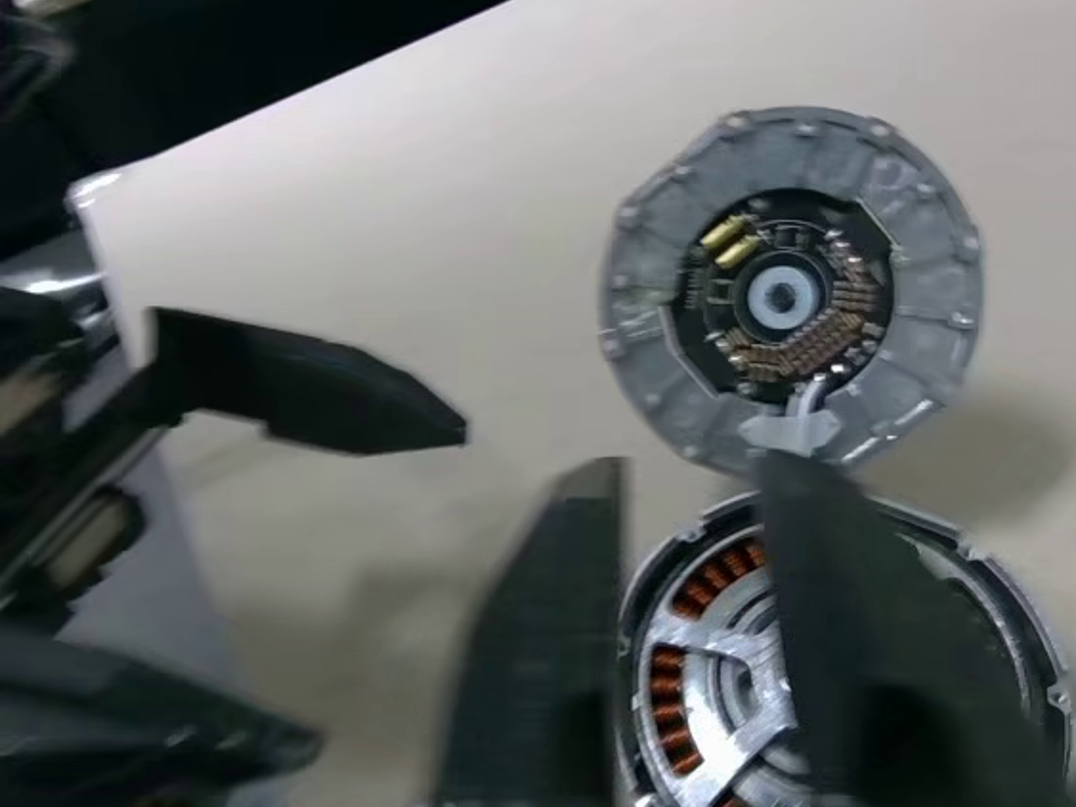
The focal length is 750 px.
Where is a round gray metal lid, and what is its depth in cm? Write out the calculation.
Position in the image: (792, 283)
Edges: (678, 158), (906, 431)
Apparent size = sqrt((906 - 678)^2 + (431 - 158)^2) = 356 px
Actual size: about 7.2 cm
Depth = focal length * actual size / apparent size = 750 * 7.2 / 356 = 15.2 cm
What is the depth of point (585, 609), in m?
0.070
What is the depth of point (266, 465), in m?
0.267
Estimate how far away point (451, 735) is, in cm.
6.1
